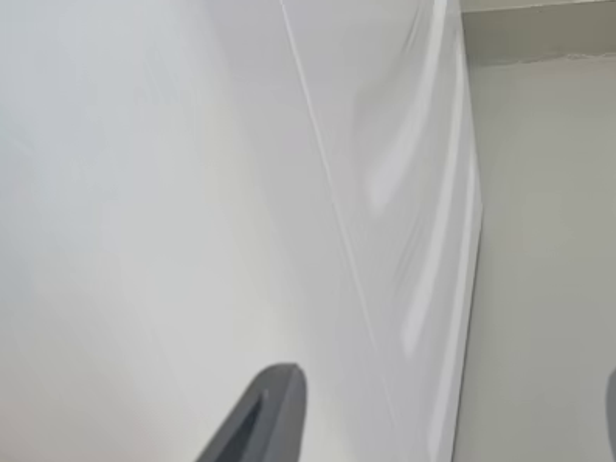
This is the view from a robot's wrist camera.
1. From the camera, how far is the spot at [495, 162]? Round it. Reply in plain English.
I'd estimate 77 cm.
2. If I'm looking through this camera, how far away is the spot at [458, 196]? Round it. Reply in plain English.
Looks like 52 cm.
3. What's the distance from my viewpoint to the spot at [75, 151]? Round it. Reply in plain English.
About 22 cm from the camera.
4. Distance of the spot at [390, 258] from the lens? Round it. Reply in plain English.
The spot at [390, 258] sits about 34 cm away.
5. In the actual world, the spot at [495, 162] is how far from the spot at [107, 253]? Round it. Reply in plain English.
My estimate is 59 cm.
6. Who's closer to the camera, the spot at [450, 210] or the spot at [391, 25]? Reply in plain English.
The spot at [391, 25] is closer to the camera.
